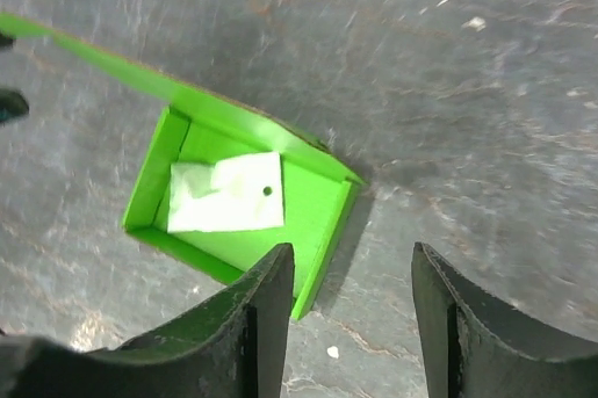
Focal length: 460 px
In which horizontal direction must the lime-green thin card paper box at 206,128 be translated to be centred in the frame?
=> right
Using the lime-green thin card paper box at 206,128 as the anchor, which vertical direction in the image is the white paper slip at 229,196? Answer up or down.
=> down
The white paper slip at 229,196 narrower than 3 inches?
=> yes
